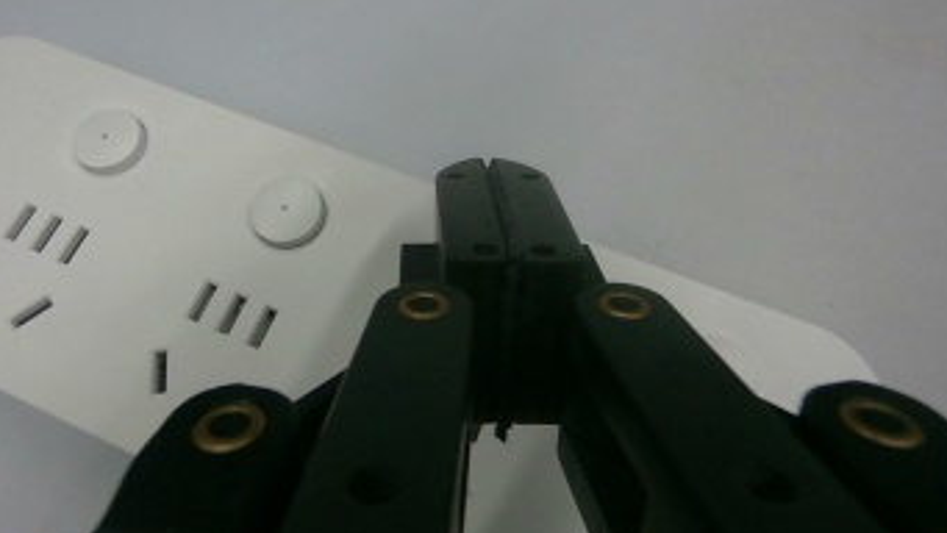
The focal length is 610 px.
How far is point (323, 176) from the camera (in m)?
0.125
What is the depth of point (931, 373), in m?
0.139
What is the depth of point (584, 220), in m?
0.154
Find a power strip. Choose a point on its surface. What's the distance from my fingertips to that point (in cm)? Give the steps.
Where the fingertips would meet: pixel (471, 212), depth ~ 10.8 cm
Power strip: pixel (126, 251), depth ~ 11.9 cm
Ahead = object depth - fingertip depth = 11.9 - 10.8 = 1.1 cm
Right of the fingertips ~ -6.8 cm
Down from the fingertips ~ 0.7 cm
Total distance = sqrt(ahead**2 + right**2 + down**2) = sqrt(1.1**2 + (-6.8)**2 + 0.7**2) = 6.9 cm
